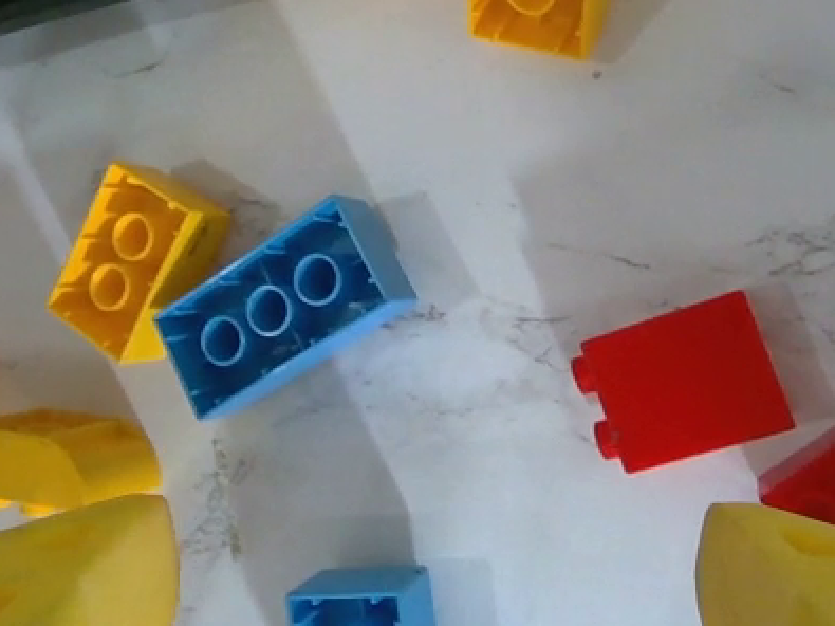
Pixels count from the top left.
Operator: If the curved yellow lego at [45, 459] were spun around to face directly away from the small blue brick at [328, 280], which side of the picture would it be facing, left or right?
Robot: left
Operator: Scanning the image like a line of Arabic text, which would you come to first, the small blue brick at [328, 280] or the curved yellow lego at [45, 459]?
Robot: the small blue brick
